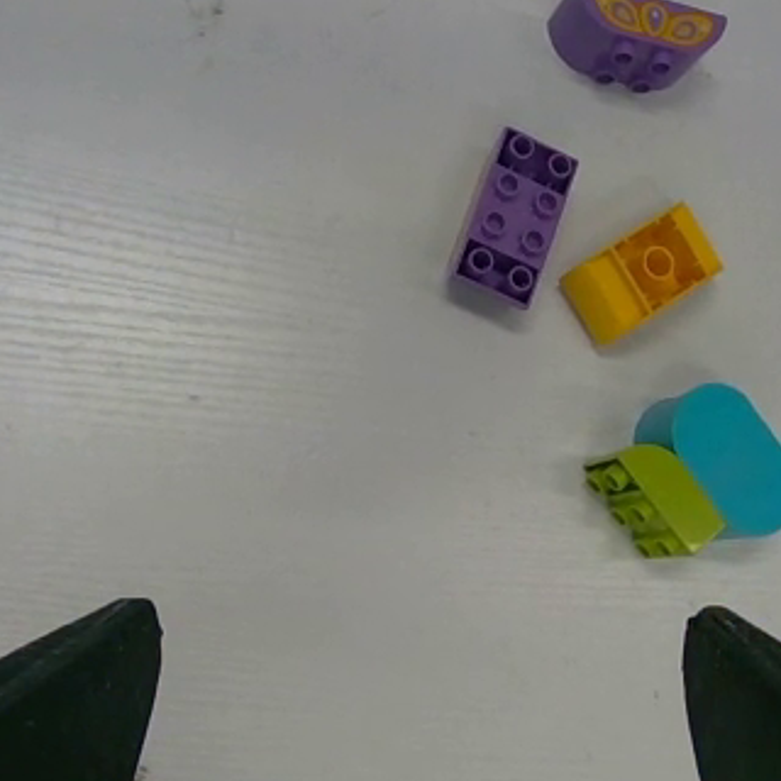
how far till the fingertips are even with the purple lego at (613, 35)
28.3 centimeters

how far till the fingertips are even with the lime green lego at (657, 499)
14.1 centimeters

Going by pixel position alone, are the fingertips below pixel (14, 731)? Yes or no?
No

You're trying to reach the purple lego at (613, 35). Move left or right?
Right

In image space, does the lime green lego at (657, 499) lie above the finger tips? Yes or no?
Yes

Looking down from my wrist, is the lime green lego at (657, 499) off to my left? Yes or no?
No

